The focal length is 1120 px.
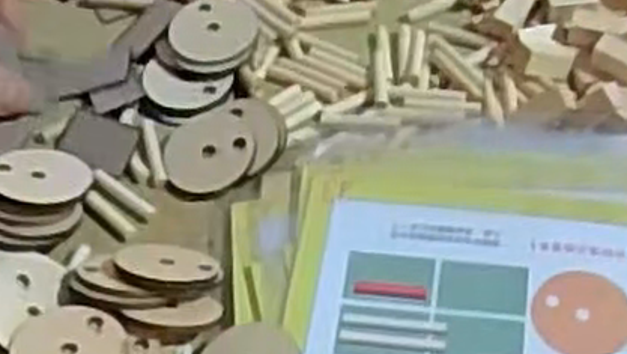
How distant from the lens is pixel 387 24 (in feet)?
1.54

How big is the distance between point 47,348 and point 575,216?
0.604 ft

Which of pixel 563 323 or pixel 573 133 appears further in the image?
pixel 573 133

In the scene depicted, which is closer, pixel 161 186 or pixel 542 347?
pixel 542 347

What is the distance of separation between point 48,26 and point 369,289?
187 millimetres

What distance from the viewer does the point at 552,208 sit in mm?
396

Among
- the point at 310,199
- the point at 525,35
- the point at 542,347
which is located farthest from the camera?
the point at 525,35

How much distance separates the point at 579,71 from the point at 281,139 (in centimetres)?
12.0

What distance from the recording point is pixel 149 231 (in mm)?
409

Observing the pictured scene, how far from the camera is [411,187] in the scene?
0.41m

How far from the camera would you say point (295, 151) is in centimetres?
42.5

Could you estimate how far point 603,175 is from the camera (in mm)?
405

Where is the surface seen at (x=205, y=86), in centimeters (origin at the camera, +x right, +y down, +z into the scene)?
(-4.2, -3.5, 44.3)

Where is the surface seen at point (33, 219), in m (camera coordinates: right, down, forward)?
(-0.097, 0.015, 0.398)

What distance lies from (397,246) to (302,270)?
3.4 cm

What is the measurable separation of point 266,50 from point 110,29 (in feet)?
0.22

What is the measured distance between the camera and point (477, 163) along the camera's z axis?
1.357 feet

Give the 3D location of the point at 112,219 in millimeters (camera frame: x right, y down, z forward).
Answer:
(-72, 15, 410)

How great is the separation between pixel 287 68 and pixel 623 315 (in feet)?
0.56

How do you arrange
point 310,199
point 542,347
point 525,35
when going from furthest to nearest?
point 525,35 → point 310,199 → point 542,347

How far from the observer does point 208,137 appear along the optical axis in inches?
16.91

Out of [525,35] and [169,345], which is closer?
[169,345]

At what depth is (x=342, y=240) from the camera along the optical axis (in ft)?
1.29
